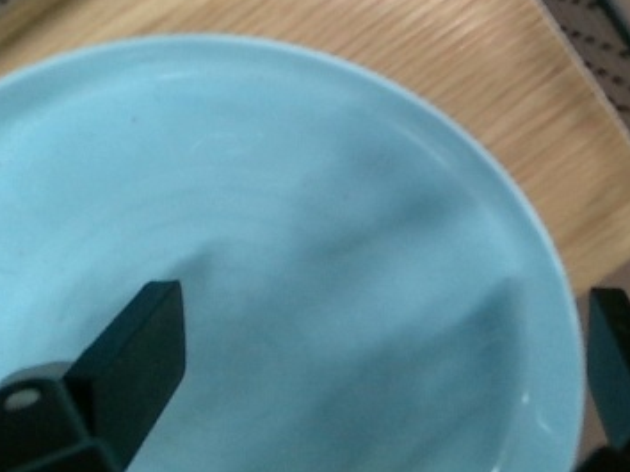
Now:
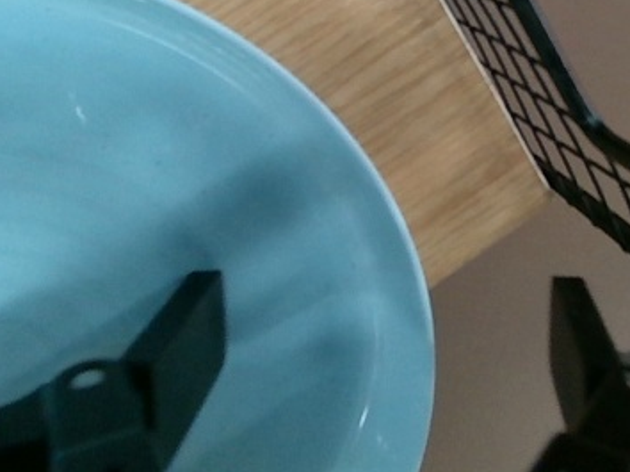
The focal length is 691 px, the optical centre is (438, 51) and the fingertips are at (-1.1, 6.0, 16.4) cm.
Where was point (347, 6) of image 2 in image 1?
[490, 59]
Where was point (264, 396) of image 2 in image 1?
[435, 382]
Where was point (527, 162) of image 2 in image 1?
out of view
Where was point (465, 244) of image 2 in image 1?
[603, 261]
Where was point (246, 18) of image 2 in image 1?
[409, 75]
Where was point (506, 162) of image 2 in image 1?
out of view
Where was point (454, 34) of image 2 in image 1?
[581, 78]
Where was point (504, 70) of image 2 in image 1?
[628, 106]
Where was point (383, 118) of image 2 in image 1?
[527, 151]
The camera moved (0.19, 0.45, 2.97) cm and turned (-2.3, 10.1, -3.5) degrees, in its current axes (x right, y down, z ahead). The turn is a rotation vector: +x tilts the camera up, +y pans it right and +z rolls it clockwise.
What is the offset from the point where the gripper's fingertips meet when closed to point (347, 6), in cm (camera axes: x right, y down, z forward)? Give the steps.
In image 1: (490, 59)
Lens distortion: small
Without the rotation = (490, 59) rotated by (2.3, -10.1, 3.5) degrees = (368, 31)
Disparity in y = 31 - 6 = 25 px
Pixels from centre = 31 - 51 = -20 px
Depth = (focal length * move down - pixels from centre * move ahead) / disparity = (691 * 0.45 - (-20) * 2.97) / 25 = (310.95 - (-59.4)) / 25 = 370.35 / 25 = 14.8 cm
Right of the camera = (x - centre x) * depth / focal length = (347 - 438) * 14.8 / 691 = -1.9 cm
Down from the camera = (y - centre y) * depth / focal length = (6 - 51) * 14.8 / 691 = -1.0 cm
From the fingertips = (right, down, depth) - fingertips = (-1.9, -1.0, 14.8) - (-1.1, 6.0, 16.4) = (-0.8, -7.0, -1.6) cm
Between the fingers? no
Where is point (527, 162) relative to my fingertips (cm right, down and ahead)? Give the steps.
In image 1: out of view, so can't triangulate
Estimated depth: about 17.2 cm
Right of the camera = (x - centre x) * depth / focal length = (527 - 438) * 17.2 / 691 = 2.2 cm
Down from the camera = (y - centre y) * depth / focal length = (162 - 51) * 17.2 / 691 = 2.8 cm
From the fingertips = (right, down, depth) - fingertips = (2.2, 2.8, 17.2) - (-1.1, 6.0, 16.4) = (3.3, -3.2, 0.8) cm
Between the fingers? no
